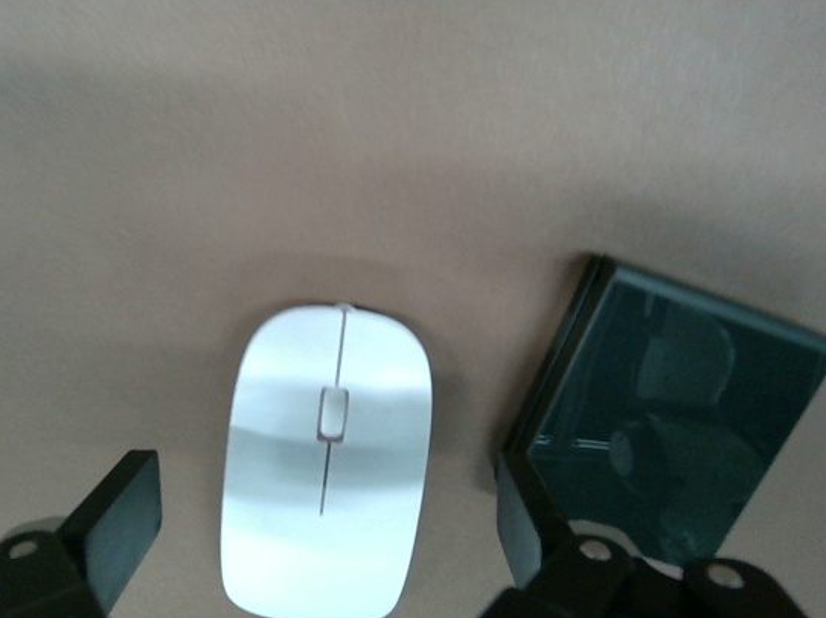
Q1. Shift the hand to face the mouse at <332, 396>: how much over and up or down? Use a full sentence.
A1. In the plane perpendicular to the gripper's axis, the tool must move to align with the mouse at <332, 396> by 0.001 m right and 0.028 m up.

